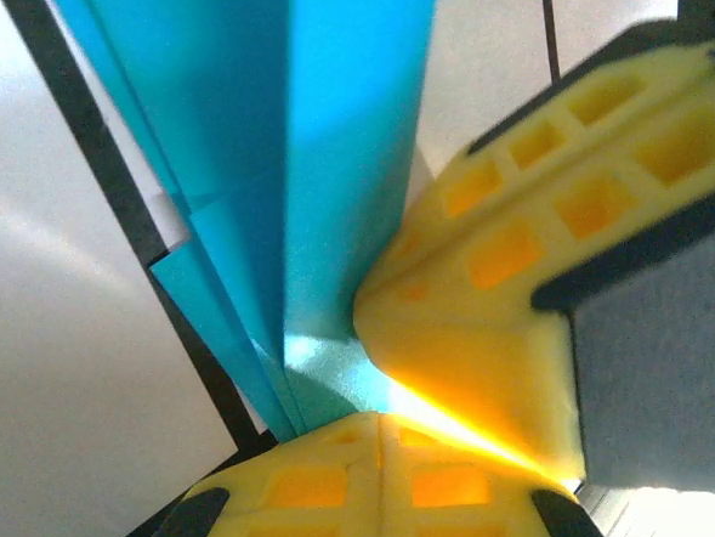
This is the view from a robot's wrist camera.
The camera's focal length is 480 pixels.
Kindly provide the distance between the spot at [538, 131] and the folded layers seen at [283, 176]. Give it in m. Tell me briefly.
roughly 0.042m
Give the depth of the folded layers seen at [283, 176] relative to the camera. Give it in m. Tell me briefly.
Somewhere near 0.067m.
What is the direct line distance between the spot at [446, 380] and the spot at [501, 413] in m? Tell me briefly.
About 0.009m, straight-line.
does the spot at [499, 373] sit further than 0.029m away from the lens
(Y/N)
Y
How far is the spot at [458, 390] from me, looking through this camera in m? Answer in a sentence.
It's 0.070m away.
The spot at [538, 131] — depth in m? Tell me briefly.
0.077m or so.
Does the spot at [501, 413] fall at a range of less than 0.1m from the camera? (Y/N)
Y
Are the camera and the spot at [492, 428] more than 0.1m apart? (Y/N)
N
